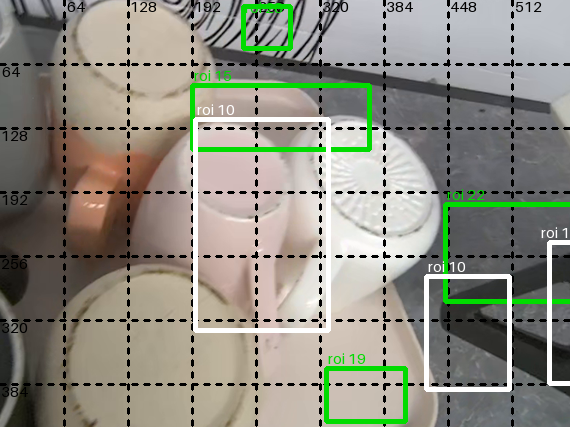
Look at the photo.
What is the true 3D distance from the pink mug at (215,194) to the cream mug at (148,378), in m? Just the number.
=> 0.077
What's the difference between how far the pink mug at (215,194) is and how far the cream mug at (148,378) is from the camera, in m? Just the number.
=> 0.041
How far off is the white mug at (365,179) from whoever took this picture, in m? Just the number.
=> 0.271
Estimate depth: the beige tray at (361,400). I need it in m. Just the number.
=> 0.298
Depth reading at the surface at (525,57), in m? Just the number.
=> 0.547
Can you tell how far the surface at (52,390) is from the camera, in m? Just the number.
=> 0.159
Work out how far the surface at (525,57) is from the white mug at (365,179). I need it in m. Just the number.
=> 0.373
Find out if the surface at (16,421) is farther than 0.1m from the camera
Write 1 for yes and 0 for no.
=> 1
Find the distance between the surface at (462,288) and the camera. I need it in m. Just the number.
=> 0.380
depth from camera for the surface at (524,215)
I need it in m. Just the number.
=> 0.452
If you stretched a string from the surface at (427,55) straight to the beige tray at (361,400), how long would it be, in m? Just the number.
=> 0.351
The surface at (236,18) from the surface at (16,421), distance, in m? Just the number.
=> 0.371
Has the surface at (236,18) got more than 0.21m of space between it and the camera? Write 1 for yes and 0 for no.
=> 1
